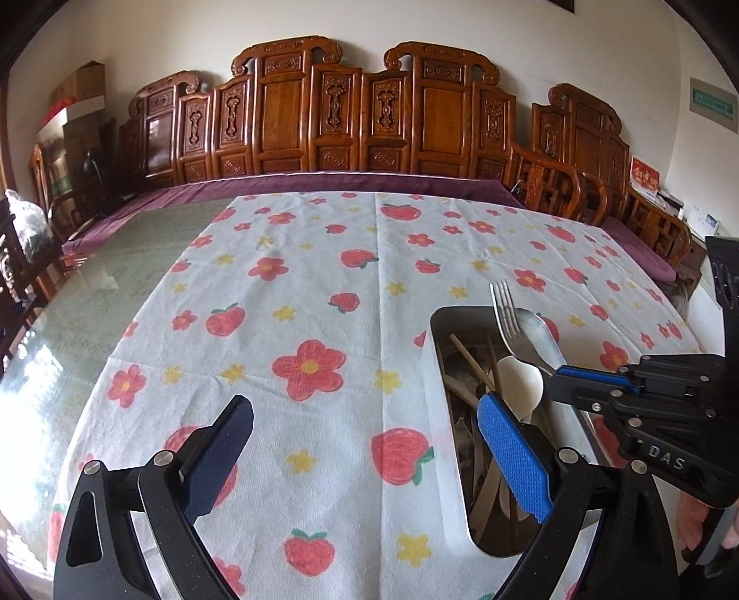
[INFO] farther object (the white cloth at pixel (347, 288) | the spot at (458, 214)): the spot at (458, 214)
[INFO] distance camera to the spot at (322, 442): 8 inches
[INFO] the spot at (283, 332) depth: 12 inches
